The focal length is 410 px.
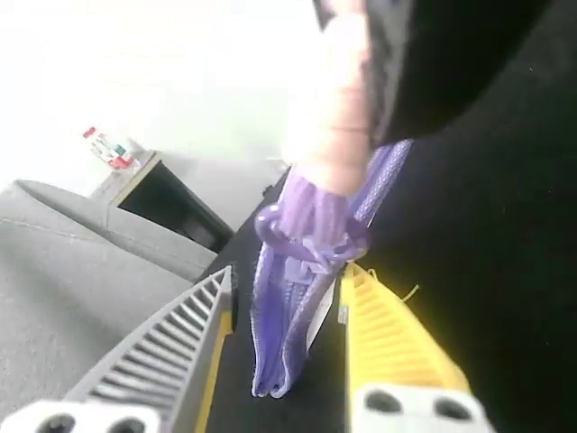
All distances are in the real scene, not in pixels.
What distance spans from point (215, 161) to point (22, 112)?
0.678 metres

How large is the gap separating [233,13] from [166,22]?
0.753 ft

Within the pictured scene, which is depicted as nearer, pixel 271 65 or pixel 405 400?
pixel 405 400

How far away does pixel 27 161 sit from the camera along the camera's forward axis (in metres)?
1.500

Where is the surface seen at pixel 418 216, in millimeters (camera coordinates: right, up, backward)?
(118, -5, -343)

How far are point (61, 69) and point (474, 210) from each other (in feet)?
4.950

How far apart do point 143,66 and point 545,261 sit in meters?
1.328

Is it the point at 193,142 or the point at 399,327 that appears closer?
the point at 399,327

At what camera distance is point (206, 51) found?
1.176m

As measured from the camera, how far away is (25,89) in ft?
4.620

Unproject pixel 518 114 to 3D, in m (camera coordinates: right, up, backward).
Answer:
(0.206, 0.083, -0.352)

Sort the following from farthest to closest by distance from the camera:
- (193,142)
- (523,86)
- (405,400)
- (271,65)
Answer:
(193,142), (271,65), (523,86), (405,400)

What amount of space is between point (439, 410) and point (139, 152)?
1.667m

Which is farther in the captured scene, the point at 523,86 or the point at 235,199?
the point at 235,199

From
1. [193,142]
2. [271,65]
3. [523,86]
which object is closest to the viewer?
[523,86]

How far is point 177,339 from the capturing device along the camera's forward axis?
0.094m

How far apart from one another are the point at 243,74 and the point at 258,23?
169 mm

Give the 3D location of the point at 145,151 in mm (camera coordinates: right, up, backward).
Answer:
(-526, 237, -1633)

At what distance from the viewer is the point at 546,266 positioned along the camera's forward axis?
238 millimetres

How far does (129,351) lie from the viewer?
0.089 metres

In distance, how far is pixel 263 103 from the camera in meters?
1.224

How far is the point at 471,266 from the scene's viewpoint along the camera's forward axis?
0.271 meters

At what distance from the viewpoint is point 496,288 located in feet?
0.812
